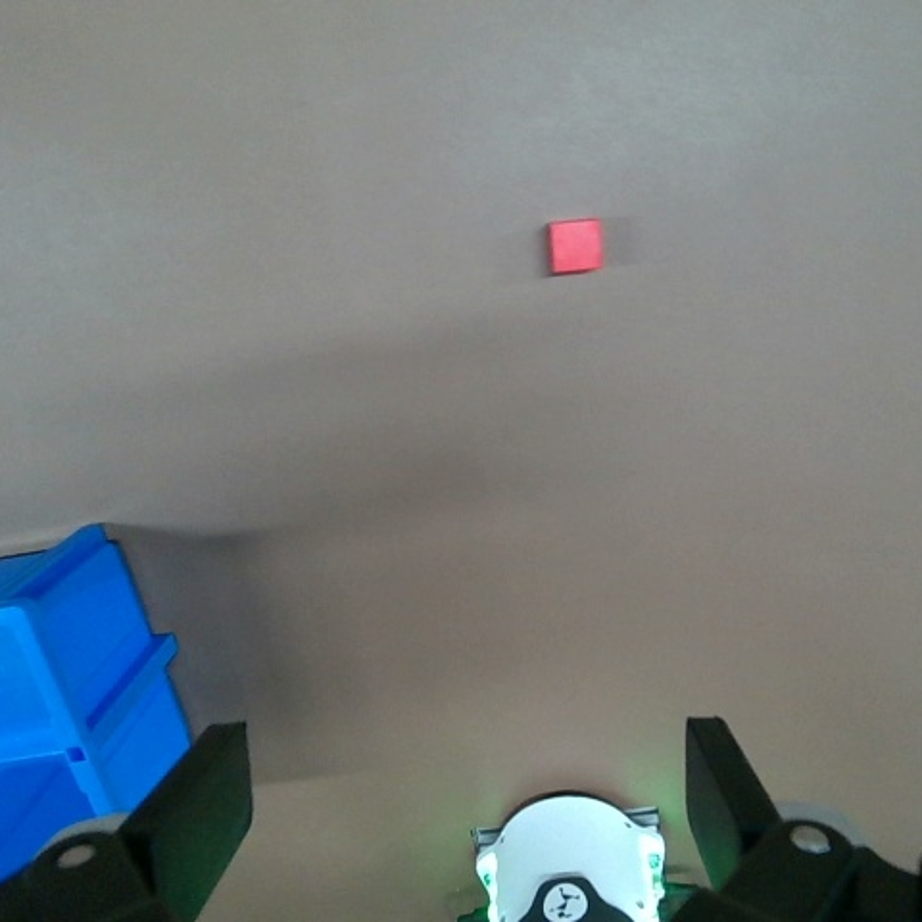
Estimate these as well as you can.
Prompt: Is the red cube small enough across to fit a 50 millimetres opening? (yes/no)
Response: Yes.

